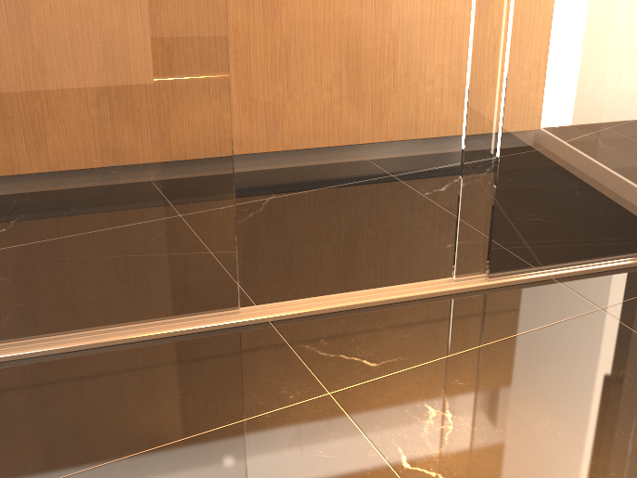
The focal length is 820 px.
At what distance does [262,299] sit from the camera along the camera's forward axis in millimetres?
2747

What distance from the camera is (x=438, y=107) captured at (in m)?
3.86

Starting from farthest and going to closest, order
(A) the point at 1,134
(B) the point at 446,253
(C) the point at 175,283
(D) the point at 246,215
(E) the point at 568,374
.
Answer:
(D) the point at 246,215
(B) the point at 446,253
(C) the point at 175,283
(E) the point at 568,374
(A) the point at 1,134

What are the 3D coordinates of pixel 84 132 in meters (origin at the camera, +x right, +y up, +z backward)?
(-0.63, 0.29, -2.25)

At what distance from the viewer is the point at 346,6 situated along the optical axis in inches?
139

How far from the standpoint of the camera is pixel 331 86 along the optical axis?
12.1 ft

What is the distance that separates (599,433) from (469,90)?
1074mm

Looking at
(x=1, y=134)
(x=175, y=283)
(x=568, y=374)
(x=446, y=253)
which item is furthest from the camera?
(x=446, y=253)

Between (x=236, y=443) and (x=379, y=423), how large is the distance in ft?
1.22

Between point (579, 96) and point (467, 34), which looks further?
point (467, 34)

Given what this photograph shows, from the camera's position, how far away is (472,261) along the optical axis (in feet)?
9.15

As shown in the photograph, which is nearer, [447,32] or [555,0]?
[555,0]

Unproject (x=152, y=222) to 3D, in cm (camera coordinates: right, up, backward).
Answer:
(-48, 5, -242)

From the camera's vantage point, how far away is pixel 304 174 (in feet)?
12.3

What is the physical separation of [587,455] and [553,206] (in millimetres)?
963

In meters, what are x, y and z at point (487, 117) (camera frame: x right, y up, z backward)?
(0.53, 0.38, -2.57)

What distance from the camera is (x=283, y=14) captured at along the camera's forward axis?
348 cm

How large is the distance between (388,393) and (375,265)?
0.75 meters

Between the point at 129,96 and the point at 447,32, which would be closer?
the point at 129,96

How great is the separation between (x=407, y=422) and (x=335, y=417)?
191mm

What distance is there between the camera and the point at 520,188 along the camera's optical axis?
2.68m

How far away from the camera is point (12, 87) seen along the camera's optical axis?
7.08 feet

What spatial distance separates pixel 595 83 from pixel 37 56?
168 cm
